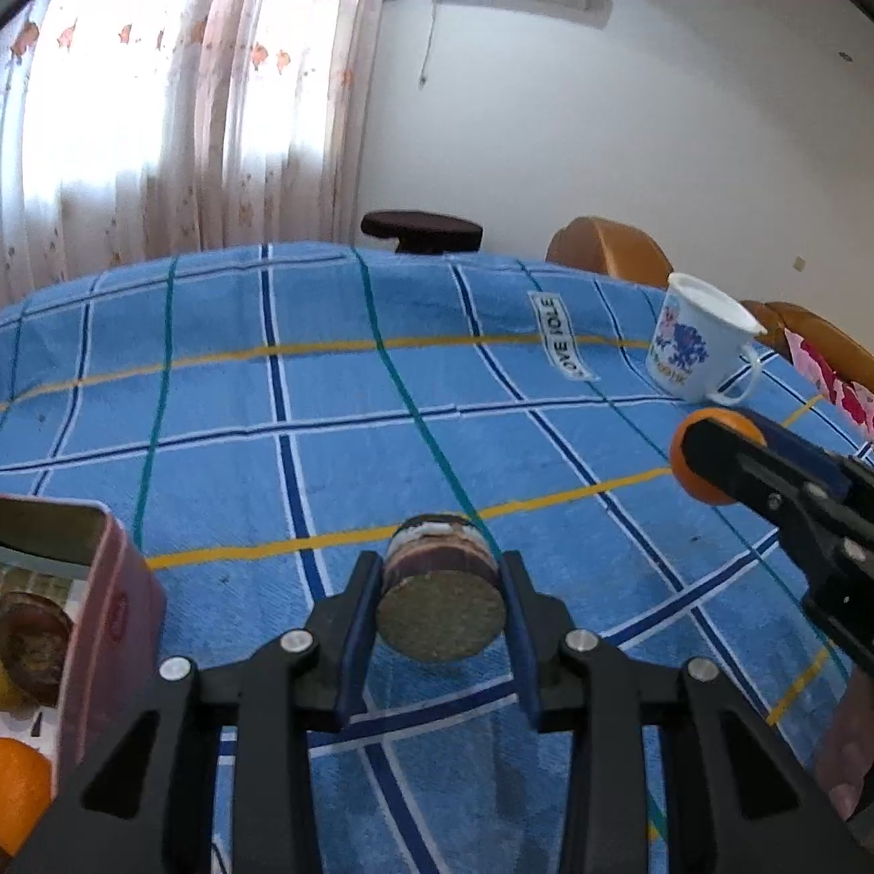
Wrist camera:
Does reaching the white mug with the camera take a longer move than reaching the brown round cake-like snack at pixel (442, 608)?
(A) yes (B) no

A

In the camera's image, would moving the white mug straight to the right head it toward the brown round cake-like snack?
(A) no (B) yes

A

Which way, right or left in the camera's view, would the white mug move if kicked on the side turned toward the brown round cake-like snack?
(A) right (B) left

A

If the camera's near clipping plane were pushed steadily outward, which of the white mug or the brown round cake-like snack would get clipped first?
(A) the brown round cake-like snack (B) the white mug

A

